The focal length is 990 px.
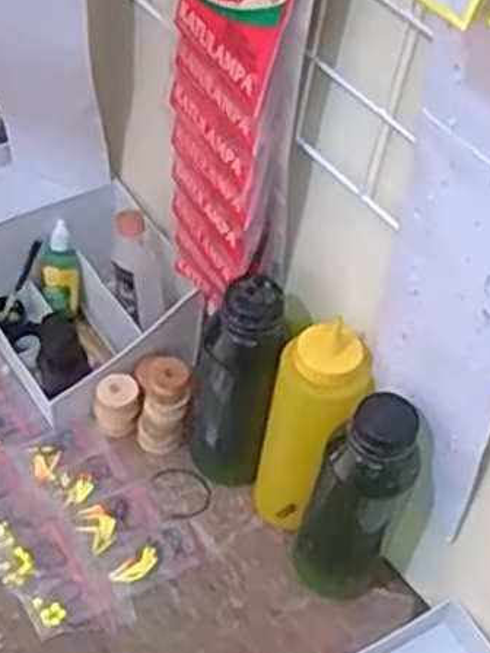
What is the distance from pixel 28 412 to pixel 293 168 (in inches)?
12.42

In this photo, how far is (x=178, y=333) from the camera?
2.583ft

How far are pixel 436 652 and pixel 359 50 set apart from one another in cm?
40.7

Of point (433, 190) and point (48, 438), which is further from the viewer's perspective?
point (48, 438)

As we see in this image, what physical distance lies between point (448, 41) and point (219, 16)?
155 millimetres

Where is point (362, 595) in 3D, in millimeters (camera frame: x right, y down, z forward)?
(87, 199, 723)

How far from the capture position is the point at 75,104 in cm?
76.0

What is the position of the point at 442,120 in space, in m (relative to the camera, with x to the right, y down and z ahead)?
(0.097, -0.100, 0.490)

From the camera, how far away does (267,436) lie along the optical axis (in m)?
0.70

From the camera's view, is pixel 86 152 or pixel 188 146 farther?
pixel 86 152

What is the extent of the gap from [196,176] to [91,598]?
30.7 centimetres

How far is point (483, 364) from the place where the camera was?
1.789ft

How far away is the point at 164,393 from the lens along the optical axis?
0.74m

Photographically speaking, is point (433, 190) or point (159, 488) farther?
point (159, 488)

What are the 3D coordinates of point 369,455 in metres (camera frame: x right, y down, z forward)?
(0.076, 0.079, 0.603)

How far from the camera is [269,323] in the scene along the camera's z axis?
25.61 inches

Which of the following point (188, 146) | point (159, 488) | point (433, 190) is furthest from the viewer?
point (159, 488)

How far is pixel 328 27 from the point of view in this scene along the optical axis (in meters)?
0.54

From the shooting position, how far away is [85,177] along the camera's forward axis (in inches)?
32.69

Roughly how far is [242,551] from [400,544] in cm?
12.2

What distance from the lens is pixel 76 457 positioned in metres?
0.76

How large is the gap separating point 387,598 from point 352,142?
33.8 cm

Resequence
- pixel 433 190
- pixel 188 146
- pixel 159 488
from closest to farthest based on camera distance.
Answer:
pixel 433 190
pixel 188 146
pixel 159 488
